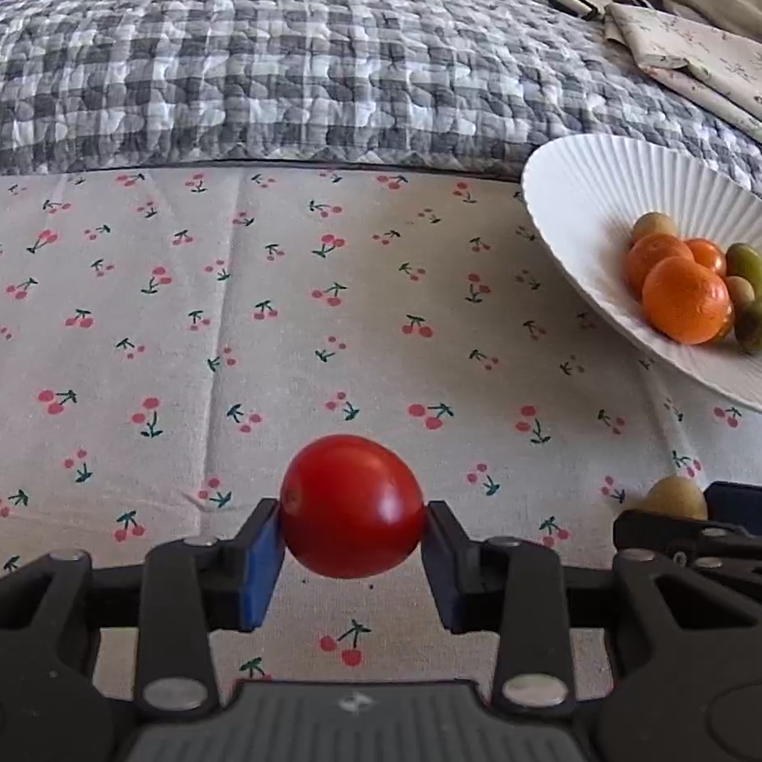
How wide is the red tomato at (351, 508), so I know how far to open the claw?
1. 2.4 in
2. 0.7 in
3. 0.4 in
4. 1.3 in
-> 4. 1.3 in
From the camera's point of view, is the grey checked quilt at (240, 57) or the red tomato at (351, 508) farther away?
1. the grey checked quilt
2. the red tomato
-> 1. the grey checked quilt
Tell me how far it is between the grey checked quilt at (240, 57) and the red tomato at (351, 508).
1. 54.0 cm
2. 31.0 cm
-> 2. 31.0 cm
